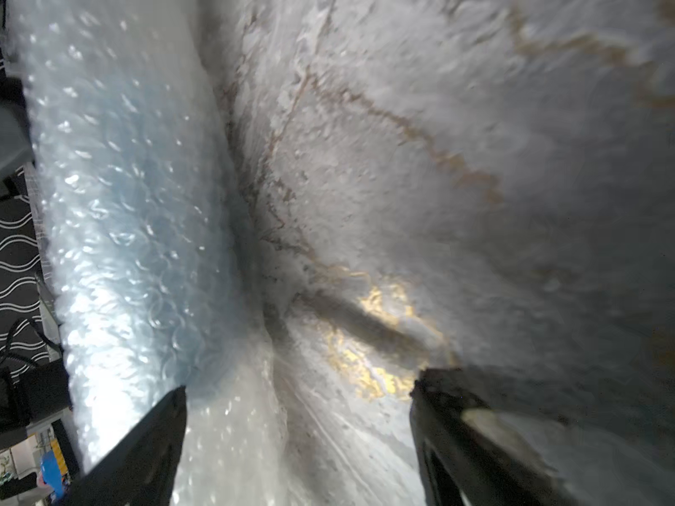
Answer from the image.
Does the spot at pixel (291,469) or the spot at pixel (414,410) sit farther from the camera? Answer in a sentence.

The spot at pixel (291,469) lies farther out.

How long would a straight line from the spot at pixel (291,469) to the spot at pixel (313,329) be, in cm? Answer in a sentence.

It's about 7.8 cm.

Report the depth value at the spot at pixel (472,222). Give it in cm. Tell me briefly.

About 8.2 cm.

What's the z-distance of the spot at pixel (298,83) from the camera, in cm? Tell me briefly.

Somewhere near 10.2 cm.

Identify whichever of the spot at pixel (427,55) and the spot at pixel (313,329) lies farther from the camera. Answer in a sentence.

The spot at pixel (313,329) is farther.

